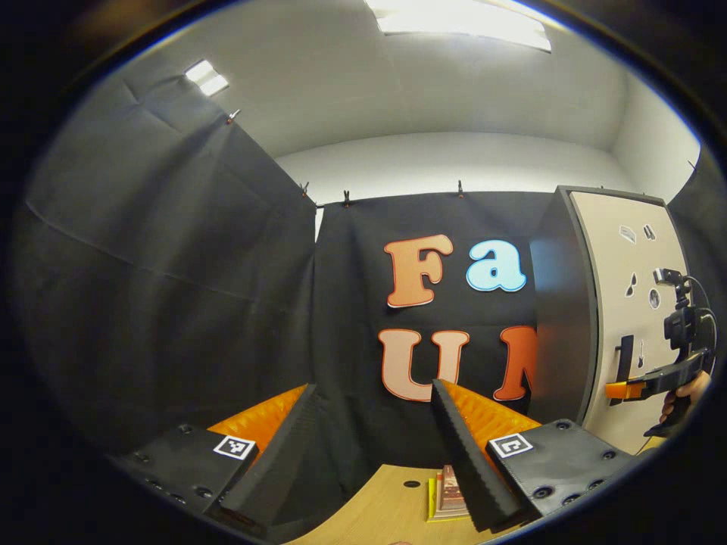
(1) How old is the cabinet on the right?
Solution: Can't tell from the photo.
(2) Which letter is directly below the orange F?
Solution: The letter U.
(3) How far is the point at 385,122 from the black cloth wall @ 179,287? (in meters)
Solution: 2.27
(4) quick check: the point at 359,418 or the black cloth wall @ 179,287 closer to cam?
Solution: black cloth wall @ 179,287
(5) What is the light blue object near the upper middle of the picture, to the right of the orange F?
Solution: It is a large letter "a".
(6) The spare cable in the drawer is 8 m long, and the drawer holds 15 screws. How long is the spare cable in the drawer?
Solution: The spare cable is 8 m long.
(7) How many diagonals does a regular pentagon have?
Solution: A regular pentagon has five diagonals.
